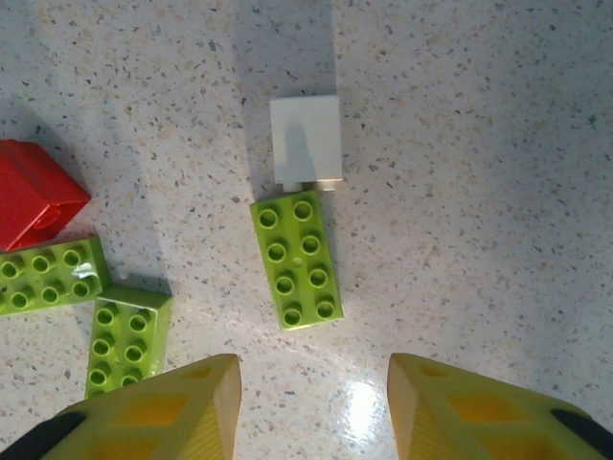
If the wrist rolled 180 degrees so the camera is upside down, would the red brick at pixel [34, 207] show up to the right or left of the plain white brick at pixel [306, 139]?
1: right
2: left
1
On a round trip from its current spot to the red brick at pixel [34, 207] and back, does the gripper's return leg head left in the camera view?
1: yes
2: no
2
